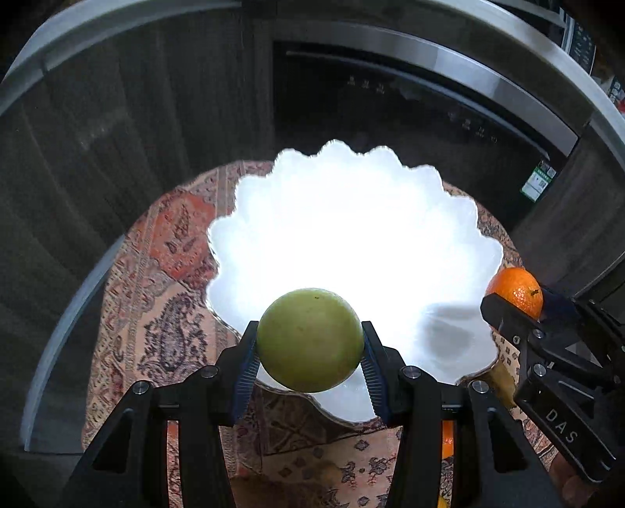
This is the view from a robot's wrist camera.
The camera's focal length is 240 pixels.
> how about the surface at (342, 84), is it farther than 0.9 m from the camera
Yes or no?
No
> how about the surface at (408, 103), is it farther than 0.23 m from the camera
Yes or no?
Yes
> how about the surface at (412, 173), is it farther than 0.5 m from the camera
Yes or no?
No
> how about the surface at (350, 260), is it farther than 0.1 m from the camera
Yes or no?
Yes
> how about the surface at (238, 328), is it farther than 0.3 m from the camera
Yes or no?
No
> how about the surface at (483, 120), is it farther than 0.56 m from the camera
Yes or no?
No
